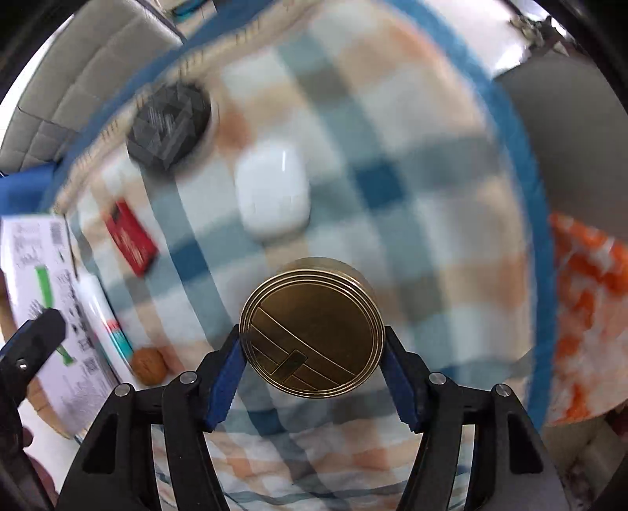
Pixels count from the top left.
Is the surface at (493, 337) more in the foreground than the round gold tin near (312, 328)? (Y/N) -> N
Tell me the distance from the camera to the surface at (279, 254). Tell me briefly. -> It's about 15 cm away.
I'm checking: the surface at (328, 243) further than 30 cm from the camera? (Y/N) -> N
